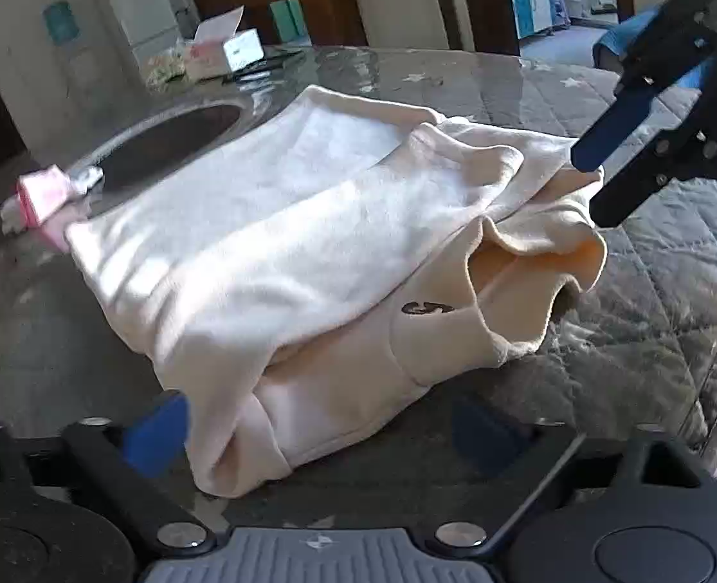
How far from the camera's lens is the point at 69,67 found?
3318 mm

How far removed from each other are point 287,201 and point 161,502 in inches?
10.06

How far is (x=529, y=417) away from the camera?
15.7 centimetres

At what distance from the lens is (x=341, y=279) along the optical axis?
216 millimetres

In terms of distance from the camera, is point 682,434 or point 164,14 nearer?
point 682,434

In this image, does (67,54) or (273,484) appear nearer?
(273,484)

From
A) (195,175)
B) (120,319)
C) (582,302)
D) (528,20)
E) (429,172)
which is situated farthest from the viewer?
(528,20)

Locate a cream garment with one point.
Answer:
[318, 248]

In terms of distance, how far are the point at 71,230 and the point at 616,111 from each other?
392 millimetres

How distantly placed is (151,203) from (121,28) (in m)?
3.901

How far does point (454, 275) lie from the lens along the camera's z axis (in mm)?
187

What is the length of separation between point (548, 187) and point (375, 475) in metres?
0.176

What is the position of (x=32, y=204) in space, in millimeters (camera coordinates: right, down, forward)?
(-344, -91, 415)

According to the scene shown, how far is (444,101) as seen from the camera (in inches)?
15.53

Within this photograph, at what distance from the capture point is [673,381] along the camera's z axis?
0.489ft

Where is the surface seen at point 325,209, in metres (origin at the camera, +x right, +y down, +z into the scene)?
(-0.018, -0.045, 0.262)

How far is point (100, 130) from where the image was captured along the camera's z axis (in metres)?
0.710

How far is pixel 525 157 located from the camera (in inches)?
10.07
